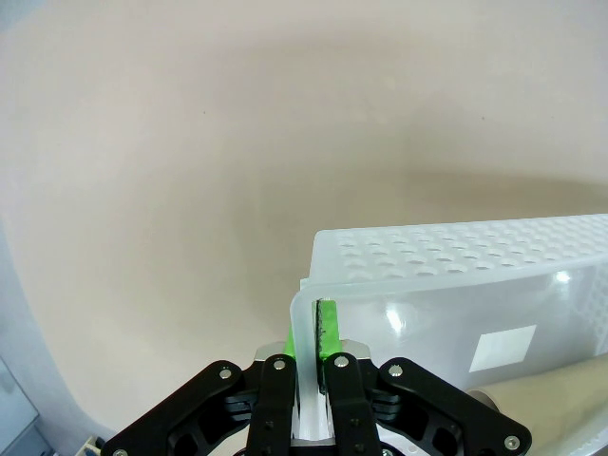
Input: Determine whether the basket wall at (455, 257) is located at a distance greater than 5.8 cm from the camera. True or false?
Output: True
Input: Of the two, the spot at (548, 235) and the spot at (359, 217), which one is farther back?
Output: The spot at (359, 217)
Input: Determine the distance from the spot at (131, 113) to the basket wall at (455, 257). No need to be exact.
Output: 25 cm
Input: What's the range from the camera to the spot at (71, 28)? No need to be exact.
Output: 22 cm
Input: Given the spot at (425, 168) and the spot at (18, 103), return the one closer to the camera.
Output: The spot at (425, 168)
